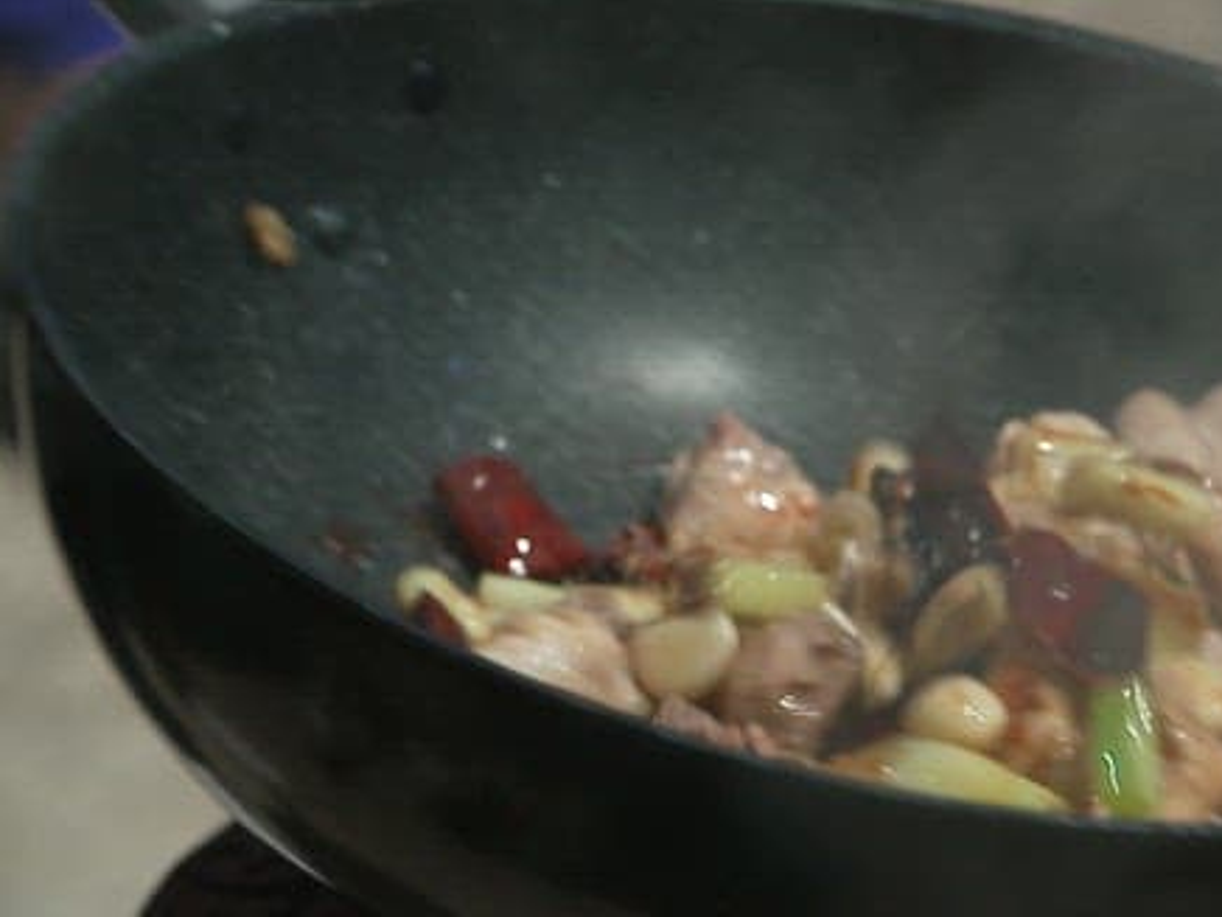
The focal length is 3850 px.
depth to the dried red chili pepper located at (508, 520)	72.9 cm.
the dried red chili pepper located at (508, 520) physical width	1.8 cm.
